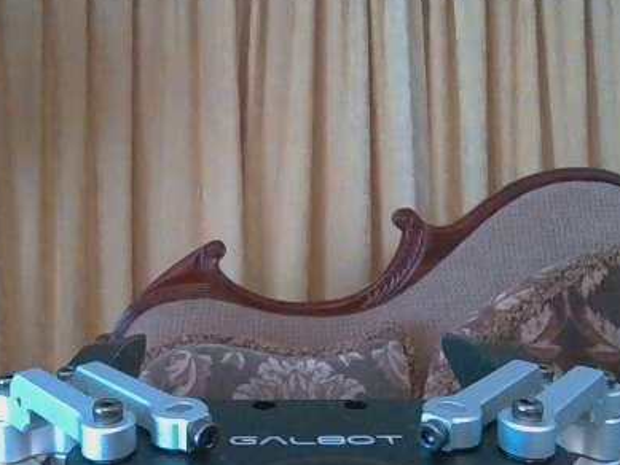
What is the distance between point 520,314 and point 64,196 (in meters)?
1.582

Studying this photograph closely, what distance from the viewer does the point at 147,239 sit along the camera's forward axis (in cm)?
229.0

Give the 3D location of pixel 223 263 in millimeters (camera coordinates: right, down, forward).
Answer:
(-312, 111, 2260)

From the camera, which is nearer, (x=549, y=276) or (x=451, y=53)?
(x=549, y=276)

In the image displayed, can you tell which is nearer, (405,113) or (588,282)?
(588,282)

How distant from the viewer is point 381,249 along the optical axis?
2338 millimetres

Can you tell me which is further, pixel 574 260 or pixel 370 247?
pixel 370 247

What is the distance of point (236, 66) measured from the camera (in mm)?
2262

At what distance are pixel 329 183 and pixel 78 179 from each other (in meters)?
0.921

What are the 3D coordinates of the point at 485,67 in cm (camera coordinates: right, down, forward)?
(66.1, -62.6, 239.8)

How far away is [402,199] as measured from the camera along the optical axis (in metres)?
2.329

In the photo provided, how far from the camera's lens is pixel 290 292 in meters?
2.349

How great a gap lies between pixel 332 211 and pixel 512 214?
2.310 ft

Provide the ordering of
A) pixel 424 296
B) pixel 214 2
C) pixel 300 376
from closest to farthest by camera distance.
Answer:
pixel 300 376 → pixel 424 296 → pixel 214 2

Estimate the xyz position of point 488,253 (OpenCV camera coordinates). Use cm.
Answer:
(50.6, 6.0, 183.3)

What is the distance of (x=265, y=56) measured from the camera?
7.545 feet

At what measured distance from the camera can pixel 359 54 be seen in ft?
7.593

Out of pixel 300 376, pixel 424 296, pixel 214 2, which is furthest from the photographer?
pixel 214 2

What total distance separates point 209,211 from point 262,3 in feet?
2.599

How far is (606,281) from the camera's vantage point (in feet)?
5.333

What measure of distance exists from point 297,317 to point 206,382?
0.382 meters

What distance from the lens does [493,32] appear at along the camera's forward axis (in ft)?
7.891

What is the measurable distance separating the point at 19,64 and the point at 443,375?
1.777 metres
